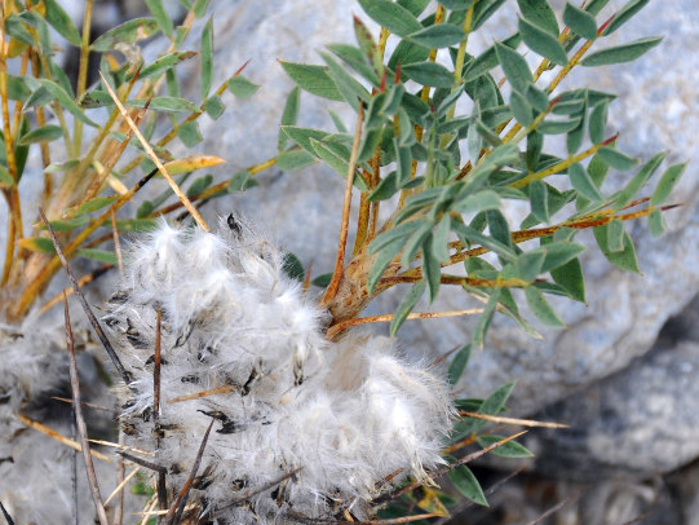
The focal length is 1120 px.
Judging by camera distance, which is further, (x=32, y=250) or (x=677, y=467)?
(x=677, y=467)

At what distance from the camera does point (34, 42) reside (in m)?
1.74

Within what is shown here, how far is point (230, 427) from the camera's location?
4.65ft

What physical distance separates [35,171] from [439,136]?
3.39 feet

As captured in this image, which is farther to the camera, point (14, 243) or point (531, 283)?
point (14, 243)

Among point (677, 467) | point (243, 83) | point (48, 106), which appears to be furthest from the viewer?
point (677, 467)

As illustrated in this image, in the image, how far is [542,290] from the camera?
60.6 inches

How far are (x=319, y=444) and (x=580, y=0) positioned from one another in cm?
118

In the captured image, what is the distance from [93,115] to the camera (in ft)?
6.74

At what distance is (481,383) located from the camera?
2111mm

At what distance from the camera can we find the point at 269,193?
6.77 feet

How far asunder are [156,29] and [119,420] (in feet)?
2.04

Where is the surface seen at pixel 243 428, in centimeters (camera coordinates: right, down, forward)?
(-14, 21, 142)

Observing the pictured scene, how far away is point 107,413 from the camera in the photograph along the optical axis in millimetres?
1974

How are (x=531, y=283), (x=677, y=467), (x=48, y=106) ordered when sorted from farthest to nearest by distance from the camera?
(x=677, y=467) > (x=48, y=106) > (x=531, y=283)

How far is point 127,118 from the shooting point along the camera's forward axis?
1575 mm

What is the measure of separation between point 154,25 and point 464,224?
0.65 meters

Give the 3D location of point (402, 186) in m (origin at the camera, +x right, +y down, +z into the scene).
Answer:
(0.06, -0.09, 1.41)

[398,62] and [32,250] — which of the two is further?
[32,250]

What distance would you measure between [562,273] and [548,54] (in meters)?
0.27

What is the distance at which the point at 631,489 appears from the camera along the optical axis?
8.07 ft

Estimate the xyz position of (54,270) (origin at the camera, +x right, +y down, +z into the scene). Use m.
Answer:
(-0.50, 0.01, 1.88)

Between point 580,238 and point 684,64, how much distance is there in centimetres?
41
